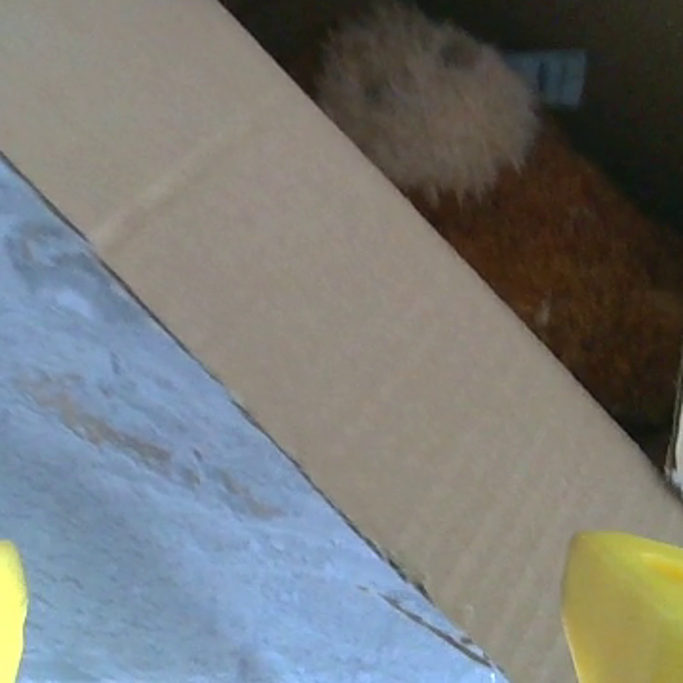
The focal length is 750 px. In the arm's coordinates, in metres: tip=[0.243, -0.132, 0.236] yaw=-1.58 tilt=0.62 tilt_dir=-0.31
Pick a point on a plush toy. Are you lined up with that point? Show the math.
Plush toy: at (556, 257)
Where the gripper would land if it went straight down: (180, 455)
Error right in the image ≈ 0.119 m
Error up in the image ≈ 0.070 m
Image right, in the arm's axes = (cos(yaw), sin(yaw)) = (cos(-1.58), sin(-1.58)) = (-0.009, -1.000)
Image up, in the arm's axes = (-sin(yaw), cos(yaw)) = (1.000, -0.009)
Move = error right * image right + error up * image up = 0.119 * (-0.009, -1.000) + 0.070 * (1.000, -0.009) = (0.069, -0.120) m
New position = tip + move = (0.243, -0.132) + (0.069, -0.120) = (0.312, -0.252) m
Length of the move = sqrt(0.069^2 + (-0.120)^2) = 0.138 m
Lined up (within 0.02 m)? 0.138 >= 0.02, so no
